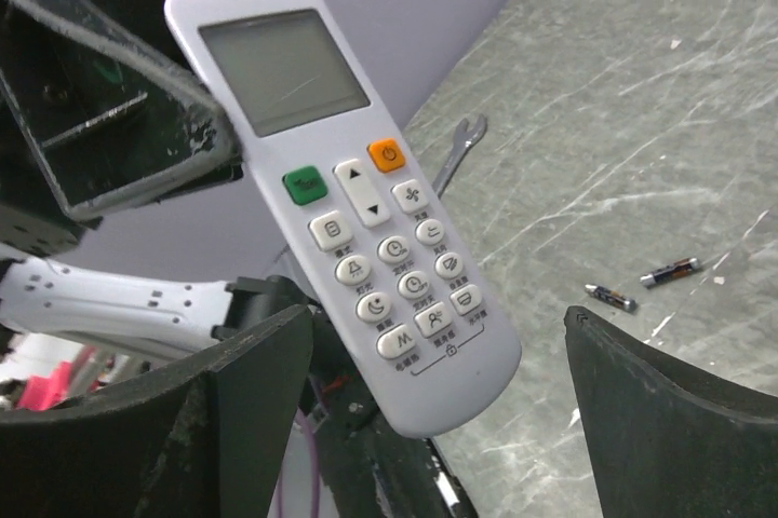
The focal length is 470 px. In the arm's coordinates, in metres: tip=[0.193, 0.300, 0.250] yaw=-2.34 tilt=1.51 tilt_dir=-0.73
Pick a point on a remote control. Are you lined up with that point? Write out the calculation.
Remote control: pixel (356, 216)
Spot straight below the gripper: (435, 315)
Gap right in the picture ≈ 0.005 m (measured parallel to the ground, though from here the point appears left of the landing spot)
Gap up in the picture ≈ 0.012 m
Picture right, in the arm's axes = (cos(yaw), sin(yaw)) = (cos(-2.34), sin(-2.34)) = (-0.696, -0.718)
Picture up, in the arm's axes = (-sin(yaw), cos(yaw)) = (0.718, -0.696)
Move = gap right × picture right + gap up × picture up = 0.005 × (-0.696, -0.718) + 0.012 × (0.718, -0.696) = (0.005, -0.012) m
Target = tip + move = (0.193, 0.300) + (0.005, -0.012) = (0.198, 0.288) m
Distance to move = √(0.005² + (-0.012)²) = 0.013 m
Lined up (within 0.02 m)? 0.013 < 0.02, so yes
